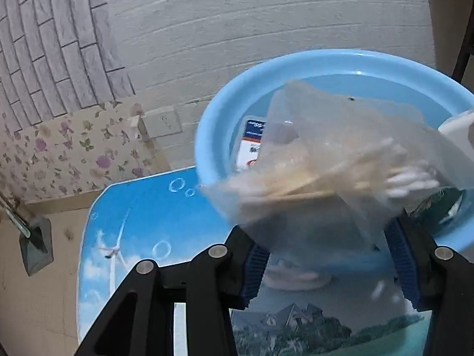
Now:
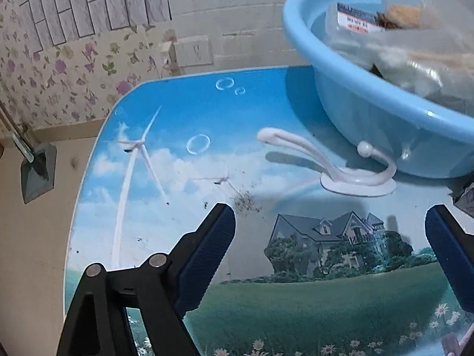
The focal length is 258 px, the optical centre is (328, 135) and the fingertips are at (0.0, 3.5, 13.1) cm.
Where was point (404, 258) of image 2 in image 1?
[343, 339]
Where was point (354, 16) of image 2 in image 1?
[257, 137]
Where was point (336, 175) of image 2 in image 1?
[275, 275]
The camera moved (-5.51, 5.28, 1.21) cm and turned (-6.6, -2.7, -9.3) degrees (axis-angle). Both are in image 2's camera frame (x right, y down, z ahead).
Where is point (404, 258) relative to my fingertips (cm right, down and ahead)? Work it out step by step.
Match in image 1: (343, 339)
Lens distortion: too large to triangulate
Depth ≈ 15.2 cm
Right of the camera ≈ 5.0 cm
Down from the camera ≈ 8.1 cm
Offset = (right, down, depth) − fingertips = (5.0, 8.1, 15.2) − (0.0, 3.5, 13.1) = (5.0, 4.6, 2.1) cm
Would the fingertips close on that exact spot? no
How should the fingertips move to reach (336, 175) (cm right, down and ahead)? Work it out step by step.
Match in image 1: (275, 275)
Lens distortion: too large to triangulate
Depth ≈ 18.4 cm
Right of the camera = (x − centre x) × depth ÷ focal length = (336 − 328) × 18.4 ÷ 258 = 0.6 cm
Down from the camera = (y − centre y) × depth ÷ focal length = (175 − 135) × 18.4 ÷ 258 = 2.9 cm
Offset = (right, down, depth) − fingertips = (0.6, 2.9, 18.4) − (0.0, 3.5, 13.1) = (0.6, -0.6, 5.3) cm
Would the fingertips close on that exact spot? no
